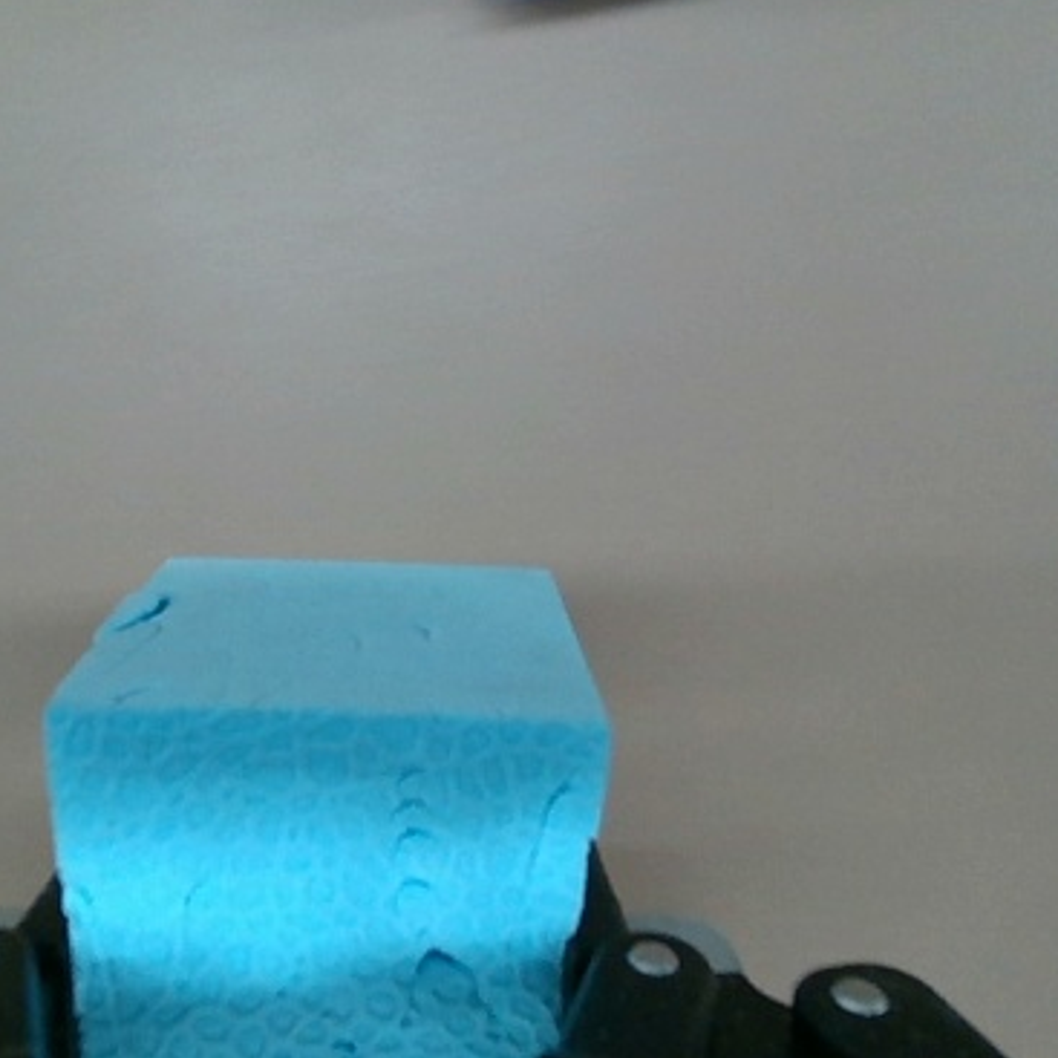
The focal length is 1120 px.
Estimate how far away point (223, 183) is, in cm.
31.0
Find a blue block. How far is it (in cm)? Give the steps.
Location: (330, 774)
Opposite edges: (56, 836), (592, 836)
Apparent size = 592 − 56 = 536 px
Actual size ≈ 6.0 cm
Distance from the camera = focal length × actual size ÷ apparent size = 1120 × 6.0 ÷ 536 = 12.5 cm
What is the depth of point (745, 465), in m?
0.323
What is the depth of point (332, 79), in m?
0.311
